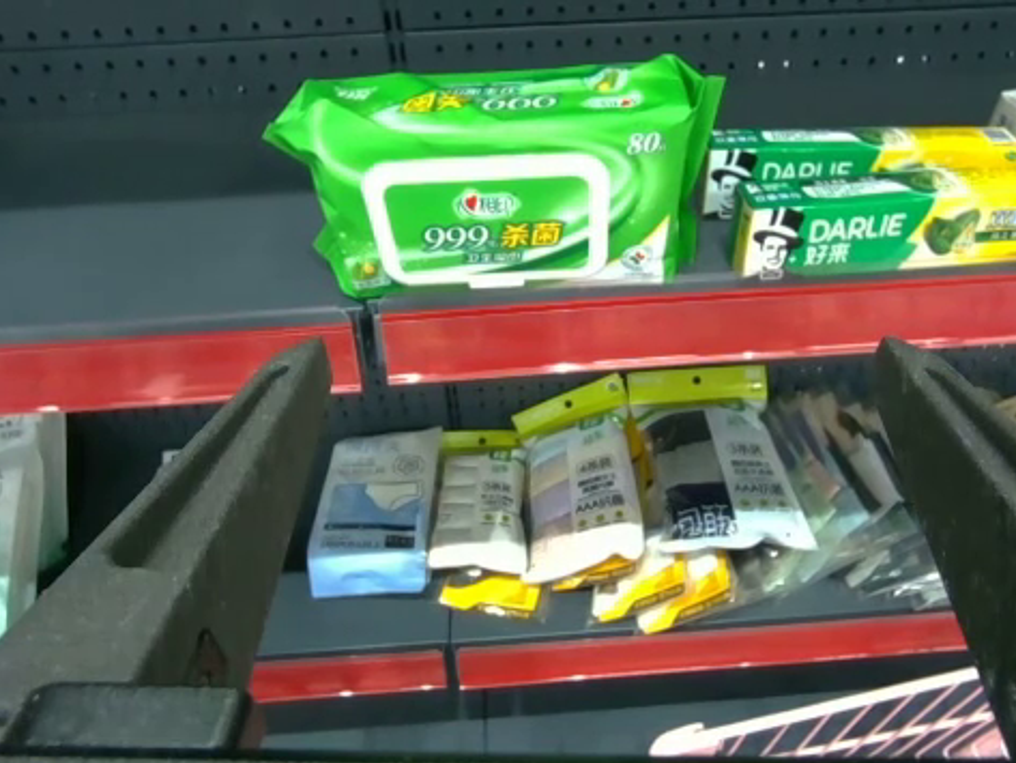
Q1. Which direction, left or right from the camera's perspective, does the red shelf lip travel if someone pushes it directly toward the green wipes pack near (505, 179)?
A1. Left.

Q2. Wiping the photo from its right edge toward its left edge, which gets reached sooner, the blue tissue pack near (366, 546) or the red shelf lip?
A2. The red shelf lip.

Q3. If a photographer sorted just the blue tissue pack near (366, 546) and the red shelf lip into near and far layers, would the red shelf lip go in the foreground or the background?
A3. The foreground.

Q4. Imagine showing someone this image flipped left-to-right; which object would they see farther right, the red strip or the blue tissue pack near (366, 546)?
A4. The red strip.

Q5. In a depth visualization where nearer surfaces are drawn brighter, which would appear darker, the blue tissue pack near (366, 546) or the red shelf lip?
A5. The blue tissue pack.

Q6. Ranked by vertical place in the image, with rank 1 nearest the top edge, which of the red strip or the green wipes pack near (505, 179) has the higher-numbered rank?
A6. The red strip.

